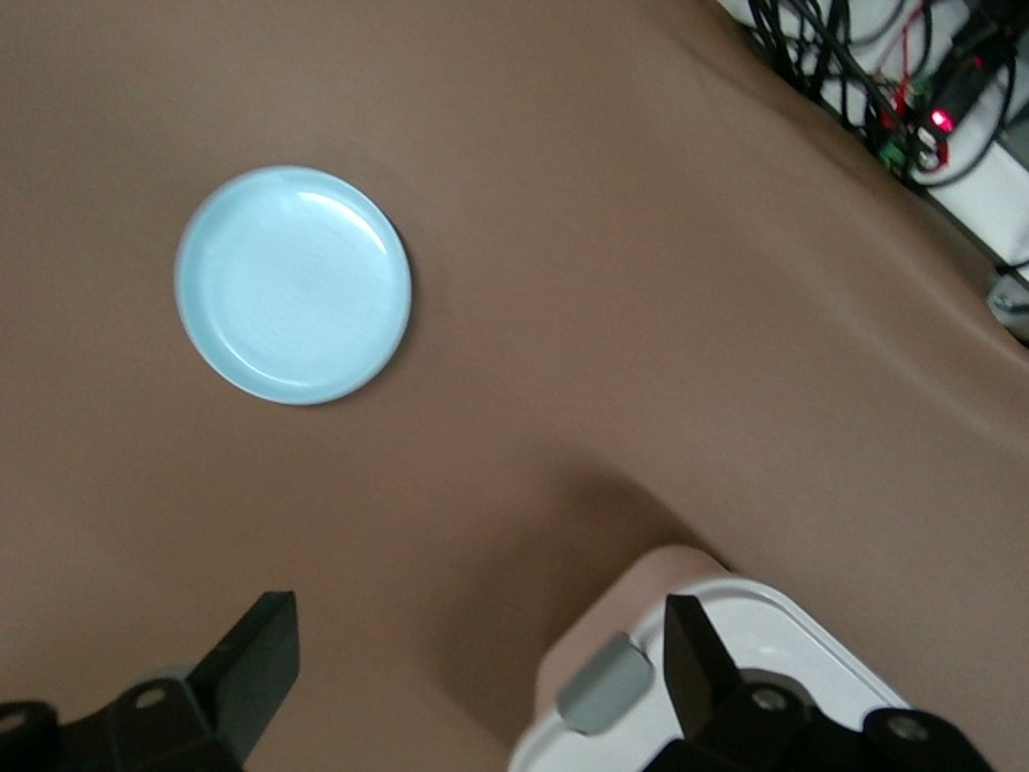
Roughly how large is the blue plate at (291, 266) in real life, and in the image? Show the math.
Real size ≈ 19.1 cm
Edges: (185, 231), (401, 339)
Size in pixels = sqrt((401 - 185)^2 + (339 - 231)^2) = 241 px
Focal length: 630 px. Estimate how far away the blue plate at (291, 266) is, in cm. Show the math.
Depth = focal length * real size / size in pixels = 630 * 19.1 / 241 = 49.9 cm
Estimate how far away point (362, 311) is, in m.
0.507
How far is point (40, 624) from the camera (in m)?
0.542
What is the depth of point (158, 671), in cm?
54.7
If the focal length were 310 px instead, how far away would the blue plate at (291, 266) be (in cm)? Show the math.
Depth = focal length * real size / size in pixels = 310 * 19.1 / 241 = 24.6 cm
